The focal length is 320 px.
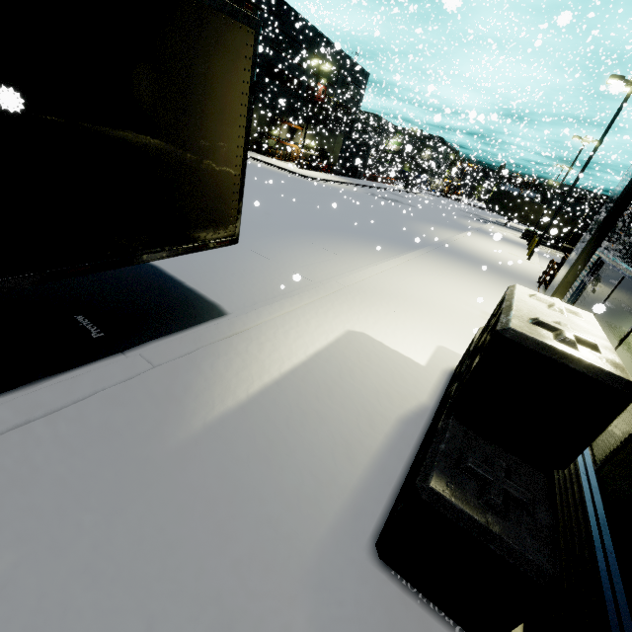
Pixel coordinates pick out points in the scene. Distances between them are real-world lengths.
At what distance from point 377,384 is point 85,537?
3.61 meters

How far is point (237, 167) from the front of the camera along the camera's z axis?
4387 mm

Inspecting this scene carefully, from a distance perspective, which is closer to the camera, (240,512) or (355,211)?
(240,512)

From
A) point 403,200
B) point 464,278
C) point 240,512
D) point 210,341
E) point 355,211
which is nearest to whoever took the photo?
point 240,512

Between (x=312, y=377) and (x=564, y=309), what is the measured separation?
3100 millimetres

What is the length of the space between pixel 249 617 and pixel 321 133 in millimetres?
47355

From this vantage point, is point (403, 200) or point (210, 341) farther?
point (403, 200)

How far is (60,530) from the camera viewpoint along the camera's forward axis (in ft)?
7.41

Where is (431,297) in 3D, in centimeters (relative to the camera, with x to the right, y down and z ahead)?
(324, -51, 889)

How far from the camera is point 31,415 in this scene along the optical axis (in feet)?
9.48

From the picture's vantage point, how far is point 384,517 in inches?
117

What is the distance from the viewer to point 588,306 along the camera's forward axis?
541 centimetres

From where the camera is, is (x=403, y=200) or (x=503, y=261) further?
(x=403, y=200)

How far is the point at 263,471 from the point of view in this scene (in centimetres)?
306

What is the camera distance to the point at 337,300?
6996mm

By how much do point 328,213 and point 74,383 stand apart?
15.9 m

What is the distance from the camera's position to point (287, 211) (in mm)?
15180

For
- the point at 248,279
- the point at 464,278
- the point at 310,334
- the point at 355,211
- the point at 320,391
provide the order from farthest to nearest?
the point at 355,211
the point at 464,278
the point at 248,279
the point at 310,334
the point at 320,391

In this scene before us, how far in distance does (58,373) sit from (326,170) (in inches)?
1642

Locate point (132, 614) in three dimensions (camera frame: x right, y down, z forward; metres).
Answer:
(-1.15, 1.88, 1.99)

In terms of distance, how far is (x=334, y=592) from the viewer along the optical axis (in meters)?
2.36

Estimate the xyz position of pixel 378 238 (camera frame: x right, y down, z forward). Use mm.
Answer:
(3051, -3772, 15375)

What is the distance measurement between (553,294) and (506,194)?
41690mm
